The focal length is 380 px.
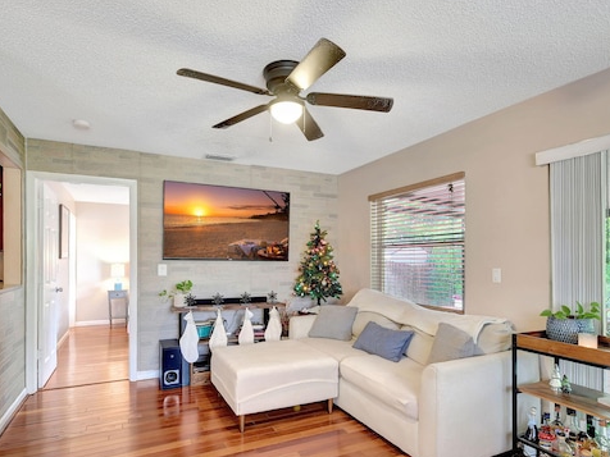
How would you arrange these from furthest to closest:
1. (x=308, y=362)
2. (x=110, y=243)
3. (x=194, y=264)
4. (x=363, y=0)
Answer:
1. (x=110, y=243)
2. (x=194, y=264)
3. (x=308, y=362)
4. (x=363, y=0)

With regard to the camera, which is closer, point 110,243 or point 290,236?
point 290,236

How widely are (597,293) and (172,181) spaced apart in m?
4.08

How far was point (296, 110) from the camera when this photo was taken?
2.32 meters

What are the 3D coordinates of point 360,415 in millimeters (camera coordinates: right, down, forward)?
(452, 1519, 2986)

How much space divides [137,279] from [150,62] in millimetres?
2598

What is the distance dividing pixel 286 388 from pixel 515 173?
254 centimetres

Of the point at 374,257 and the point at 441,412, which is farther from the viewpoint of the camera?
the point at 374,257

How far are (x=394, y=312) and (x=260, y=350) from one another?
1.36 metres

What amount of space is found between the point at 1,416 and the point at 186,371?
5.11 feet

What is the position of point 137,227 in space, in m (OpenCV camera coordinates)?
(-1.88, -0.01, 4.21)

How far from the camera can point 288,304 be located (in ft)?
16.3

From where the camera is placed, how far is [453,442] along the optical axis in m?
2.31

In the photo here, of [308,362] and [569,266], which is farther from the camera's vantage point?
[308,362]

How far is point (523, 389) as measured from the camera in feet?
7.98

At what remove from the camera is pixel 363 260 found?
4.84m

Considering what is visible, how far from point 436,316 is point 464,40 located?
216 cm

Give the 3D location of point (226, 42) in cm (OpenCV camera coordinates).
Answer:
(-44, -103, 214)

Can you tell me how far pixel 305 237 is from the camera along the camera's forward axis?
5153 mm

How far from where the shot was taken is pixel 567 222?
2.65m

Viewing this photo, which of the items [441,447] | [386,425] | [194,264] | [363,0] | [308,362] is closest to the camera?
[363,0]

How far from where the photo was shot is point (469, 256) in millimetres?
3377

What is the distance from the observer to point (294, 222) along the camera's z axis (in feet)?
16.7
